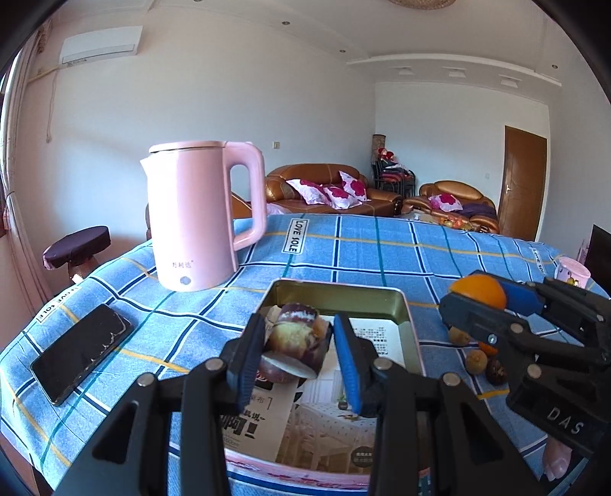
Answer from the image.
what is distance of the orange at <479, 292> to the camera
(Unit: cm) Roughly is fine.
roughly 10 centimeters
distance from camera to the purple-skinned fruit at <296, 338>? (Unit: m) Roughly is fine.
roughly 0.11 meters
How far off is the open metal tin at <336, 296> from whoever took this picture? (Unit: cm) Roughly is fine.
roughly 27 centimeters
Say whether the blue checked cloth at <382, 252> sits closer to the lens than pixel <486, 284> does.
no
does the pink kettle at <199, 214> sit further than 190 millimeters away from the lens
yes
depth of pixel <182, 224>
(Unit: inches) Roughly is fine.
roughly 11 inches
